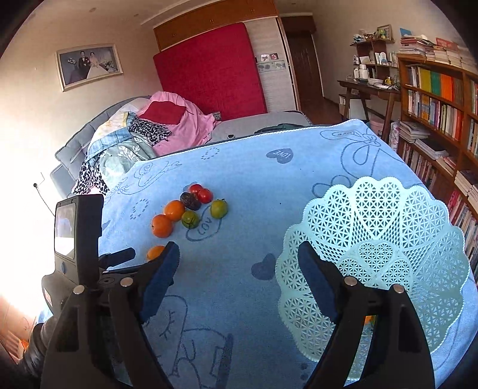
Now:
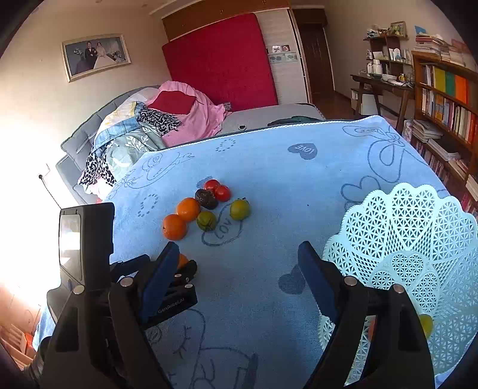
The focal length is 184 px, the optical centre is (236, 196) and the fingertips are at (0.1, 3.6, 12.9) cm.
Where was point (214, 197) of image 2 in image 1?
[197, 199]
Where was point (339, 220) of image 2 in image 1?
[302, 212]
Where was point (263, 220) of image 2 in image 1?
[239, 217]
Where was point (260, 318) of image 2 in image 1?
[234, 301]
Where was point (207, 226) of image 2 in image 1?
[191, 223]
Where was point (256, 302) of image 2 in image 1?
[231, 287]
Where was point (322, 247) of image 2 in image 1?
[284, 235]
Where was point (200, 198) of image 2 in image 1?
[184, 200]
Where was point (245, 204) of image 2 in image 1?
[224, 204]
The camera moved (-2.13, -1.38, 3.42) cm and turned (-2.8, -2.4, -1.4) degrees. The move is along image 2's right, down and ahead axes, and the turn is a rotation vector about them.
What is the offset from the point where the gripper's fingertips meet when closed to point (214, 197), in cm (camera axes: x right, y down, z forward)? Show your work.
Match in image 1: (197, 199)
Lens distortion: small
Without the rotation = (197, 199) rotated by (2.8, 2.4, 1.4) degrees = (205, 189)
Parallax in x = 205 - 214 = -9 px, too small to triangulate
Depth by eye ~ 29.1 cm
Right of the camera = (x - centre x) * depth / focal length = (214 - 236) * 29.1 / 184 = -3.5 cm
Down from the camera = (y - centre y) * depth / focal length = (197 - 196) * 29.1 / 184 = 0.2 cm
Offset = (right, down, depth) - fingertips = (-3.5, 0.2, 29.1) - (0.1, 3.6, 12.9) = (-3.6, -3.4, 16.2) cm
Between the fingers? no
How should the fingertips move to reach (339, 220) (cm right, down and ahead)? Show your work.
Match in image 1: (302, 212)
Lens distortion: too large to triangulate
Depth by eye ~ 21.5 cm
Right of the camera ~ 13.6 cm
Down from the camera ~ 3.1 cm
Offset = (right, down, depth) - fingertips = (13.6, 3.1, 21.5) - (0.1, 3.6, 12.9) = (13.5, -0.5, 8.6) cm
Between the fingers? no
